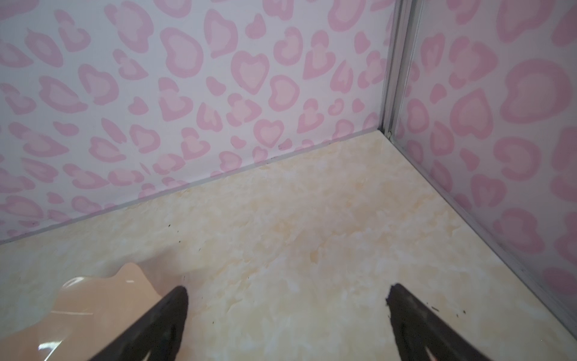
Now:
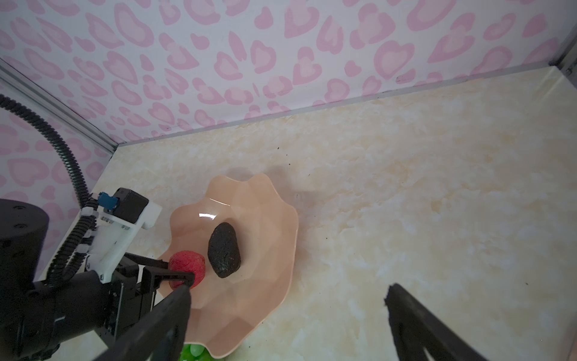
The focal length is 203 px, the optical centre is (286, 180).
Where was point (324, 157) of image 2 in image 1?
[216, 227]
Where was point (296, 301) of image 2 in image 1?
out of view
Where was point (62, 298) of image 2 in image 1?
moved
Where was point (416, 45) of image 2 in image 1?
[284, 121]
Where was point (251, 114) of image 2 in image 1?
[146, 192]
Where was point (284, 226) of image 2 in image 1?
hidden
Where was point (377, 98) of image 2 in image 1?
[265, 164]
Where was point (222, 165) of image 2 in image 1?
[99, 258]
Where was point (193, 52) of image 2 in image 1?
[59, 138]
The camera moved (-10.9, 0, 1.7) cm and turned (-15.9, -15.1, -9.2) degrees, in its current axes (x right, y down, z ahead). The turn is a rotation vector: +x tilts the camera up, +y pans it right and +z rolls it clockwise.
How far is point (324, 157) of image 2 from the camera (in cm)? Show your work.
Match in image 1: (216, 227)
Lens distortion: small
Corrected for the turn = (216, 227) rotated by (15.9, 15.1, 9.2) degrees = (271, 162)
Disparity in x = 271 - 324 = -53 px
Pixels from centre = 271 - 286 = -15 px
Depth = (focal length × move right - pixels from centre × move ahead) / disparity = (203 × (-10.9) - (-15) × 1.7) / (-53) = (-2212.7 - (-25.5)) / (-53) = -2187.2 / (-53) = 41.3 cm
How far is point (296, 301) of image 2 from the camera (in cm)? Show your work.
Match in image 1: out of view, so can't triangulate
Estimated depth ≈ 30.1 cm
